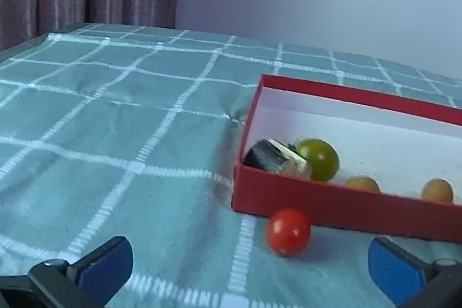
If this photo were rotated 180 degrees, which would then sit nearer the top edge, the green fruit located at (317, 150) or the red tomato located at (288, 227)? the red tomato
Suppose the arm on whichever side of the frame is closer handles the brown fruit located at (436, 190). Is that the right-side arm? yes
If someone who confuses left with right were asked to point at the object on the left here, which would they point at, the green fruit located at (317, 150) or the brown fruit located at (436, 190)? the brown fruit
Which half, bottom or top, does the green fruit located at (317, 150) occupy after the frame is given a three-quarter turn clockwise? top
